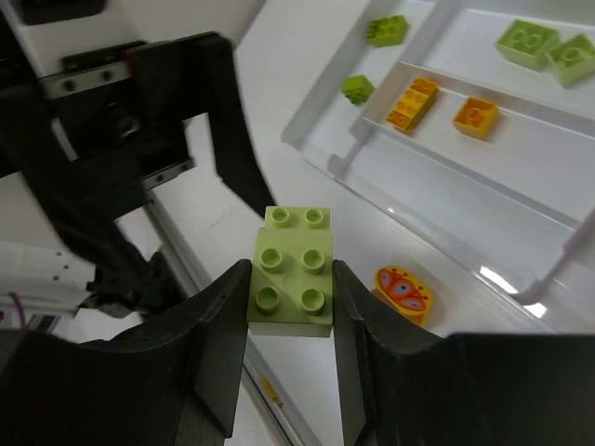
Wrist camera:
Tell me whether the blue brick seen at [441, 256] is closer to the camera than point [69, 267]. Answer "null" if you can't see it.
null
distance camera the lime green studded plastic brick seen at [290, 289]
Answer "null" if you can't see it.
About 13.6 centimeters
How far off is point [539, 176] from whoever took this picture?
About 33.8 centimeters
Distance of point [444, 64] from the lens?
About 43.6 centimeters
